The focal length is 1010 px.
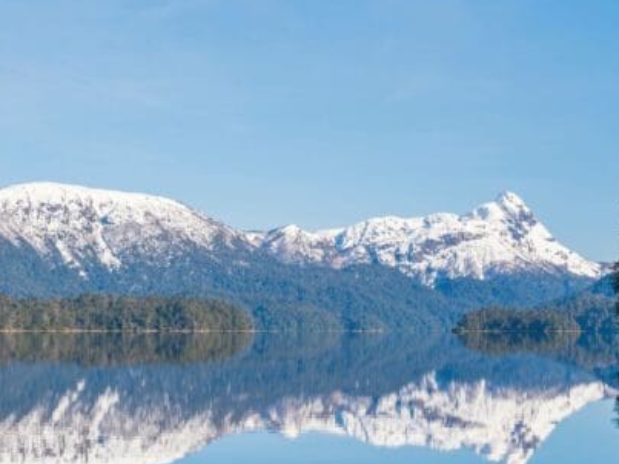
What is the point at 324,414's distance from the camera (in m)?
45.4

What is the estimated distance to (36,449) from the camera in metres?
30.6

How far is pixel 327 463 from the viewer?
28.3 m

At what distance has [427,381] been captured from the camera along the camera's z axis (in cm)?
7728

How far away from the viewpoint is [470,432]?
38.0 meters

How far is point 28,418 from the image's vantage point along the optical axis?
4037 cm

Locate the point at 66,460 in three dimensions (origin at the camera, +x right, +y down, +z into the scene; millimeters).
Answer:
(-6671, 6221, 28350)

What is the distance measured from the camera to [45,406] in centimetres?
4626

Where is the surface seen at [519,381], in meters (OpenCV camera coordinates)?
(15.57, 10.98, 76.10)

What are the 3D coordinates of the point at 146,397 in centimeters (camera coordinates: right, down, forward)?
(-841, 844, 5300)

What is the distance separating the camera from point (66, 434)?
3540 centimetres

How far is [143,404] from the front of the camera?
48.4m
